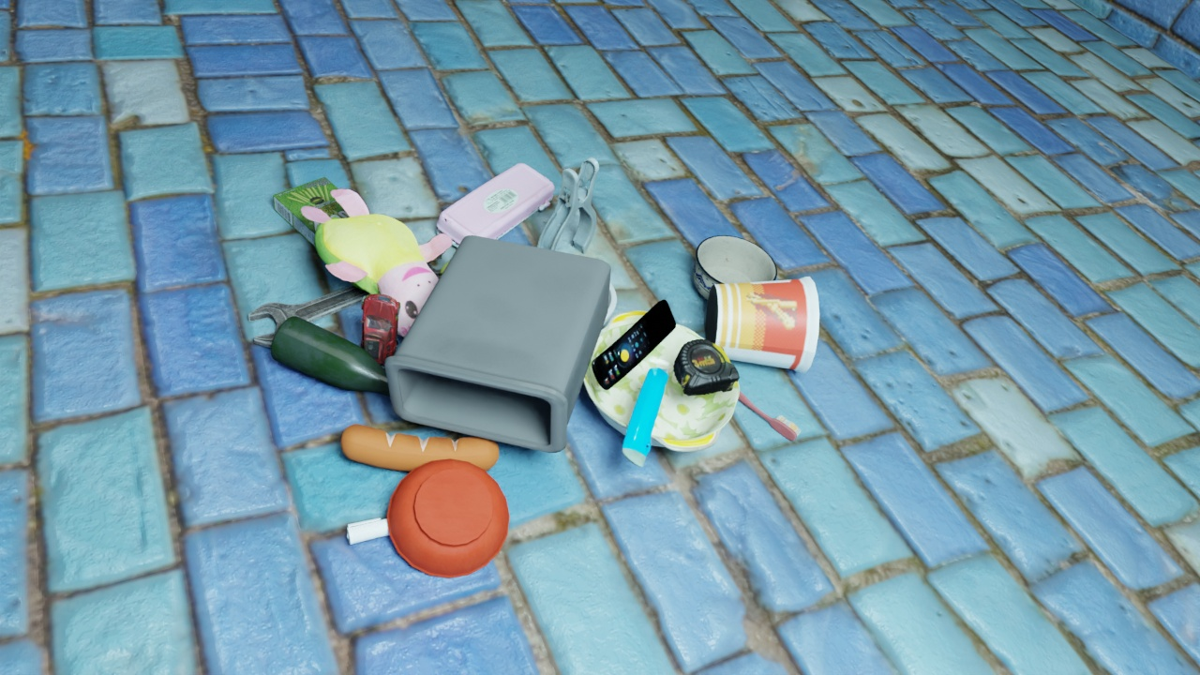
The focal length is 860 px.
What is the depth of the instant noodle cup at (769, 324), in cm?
110.7
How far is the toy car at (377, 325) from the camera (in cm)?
98.5
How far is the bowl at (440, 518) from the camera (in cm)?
85.0
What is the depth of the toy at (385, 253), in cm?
105.3
